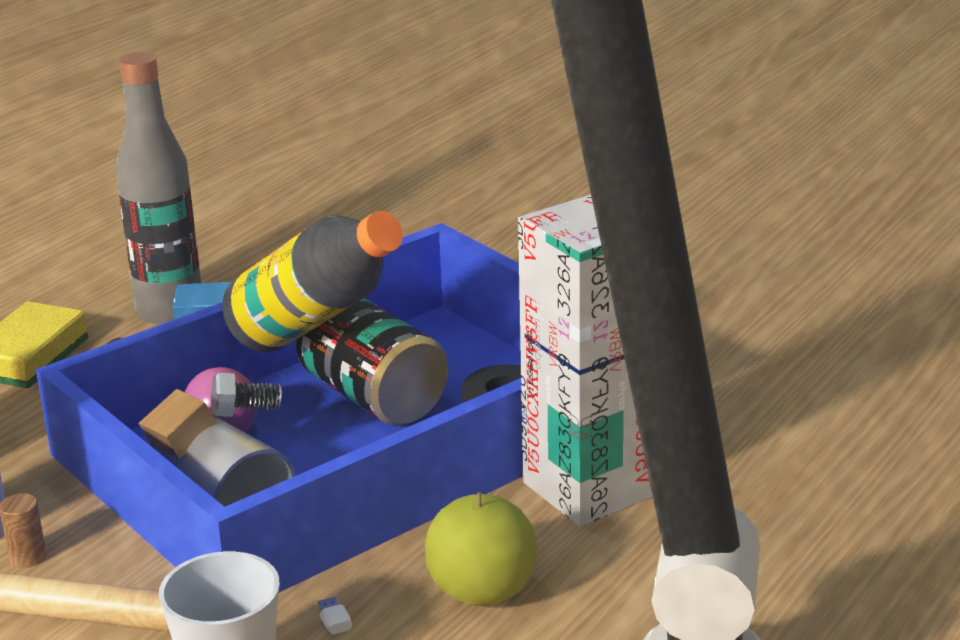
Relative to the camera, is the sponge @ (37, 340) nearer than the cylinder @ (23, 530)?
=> nope
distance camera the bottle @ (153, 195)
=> 1.45 meters
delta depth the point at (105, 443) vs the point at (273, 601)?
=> 0.19 meters
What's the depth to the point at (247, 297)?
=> 1.31 meters
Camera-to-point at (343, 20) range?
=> 2.21 meters
